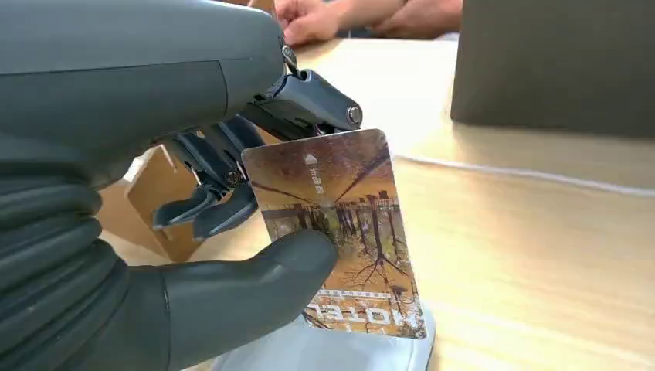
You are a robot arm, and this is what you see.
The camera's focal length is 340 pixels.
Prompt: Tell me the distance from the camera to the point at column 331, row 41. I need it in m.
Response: about 0.505 metres

